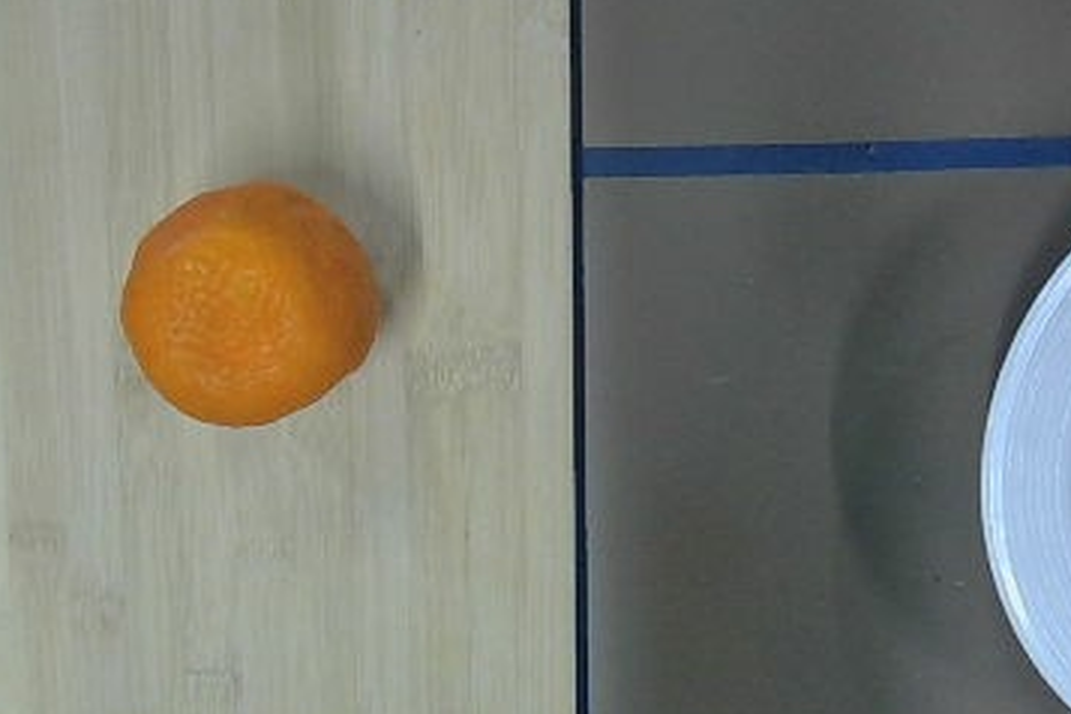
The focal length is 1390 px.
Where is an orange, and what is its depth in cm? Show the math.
Pixel: (247, 313)
Endpoints: (136, 359), (362, 246)
Size in pixels = √((362 − 136)² + (359 − 246)²) = 253 px
True size ≈ 7.3 cm
Distance = focal length × true size / size in pixels = 1390 × 7.3 / 253 = 40.1 cm
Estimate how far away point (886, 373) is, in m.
0.474
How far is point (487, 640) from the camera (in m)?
0.479
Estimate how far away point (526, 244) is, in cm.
45.9
